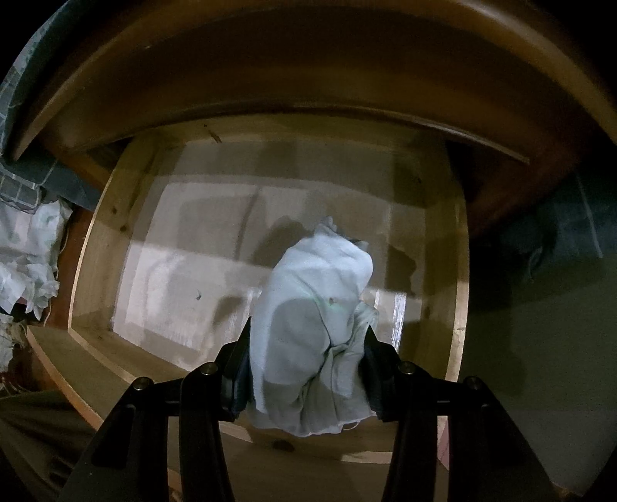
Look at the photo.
- Need the farther of the surface at column 186, row 137 and the surface at column 103, row 243 from the camera.
= surface at column 186, row 137
- Between the surface at column 199, row 235 and the surface at column 296, row 324, which is nearer the lens?
= surface at column 296, row 324
- What's the as-the-crow-flies distance from the surface at column 385, row 107 to the surface at column 309, row 271? Answer in millimeters. A rough figure will do. Digits only.
= 81
- What depth does the camera see the surface at column 309, row 271 at? Answer in millimeters. A rough figure will do. Digits only.
= 102
- I need to know: is the surface at column 174, row 206 nearer the camera than the surface at column 385, row 107 is? (Y/N)
= N
